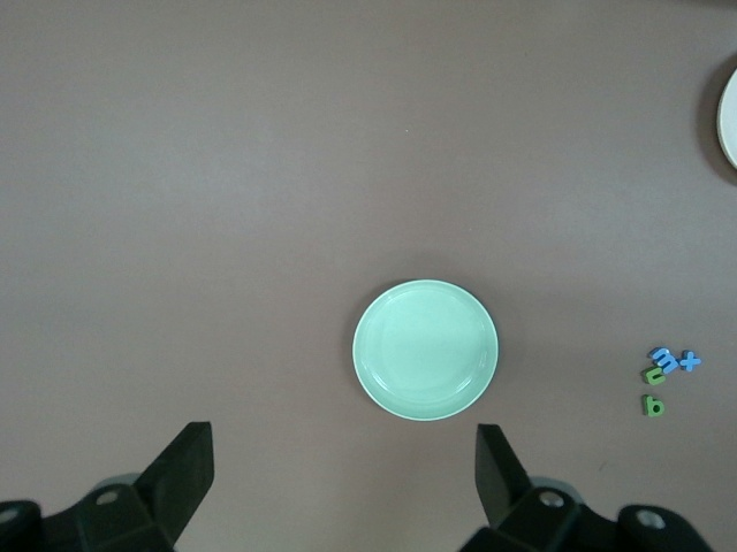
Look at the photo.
In camera coordinates, the point at (382, 199) has a depth of 617 millimetres.
The range from the camera to the point at (257, 434) is 654 millimetres.
The camera sees the point at (542, 422) at a depth of 656 millimetres.
The point at (544, 349) lies at roughly 644 millimetres from the camera.
The point at (46, 427) has a depth from the camera of 649 millimetres.
Looking through the camera, the point at (675, 54) is about 600 millimetres away.
The point at (557, 365) lies at roughly 647 millimetres from the camera.
